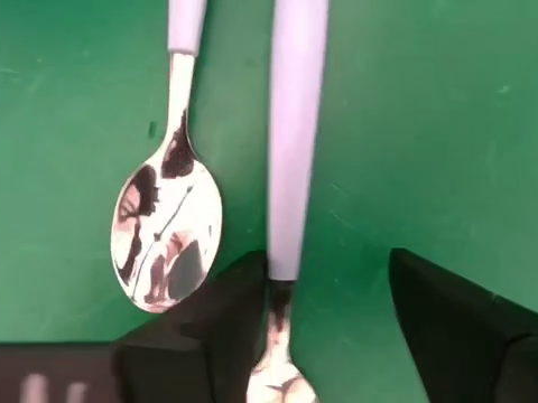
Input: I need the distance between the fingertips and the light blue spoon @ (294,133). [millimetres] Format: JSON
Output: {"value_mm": 44}
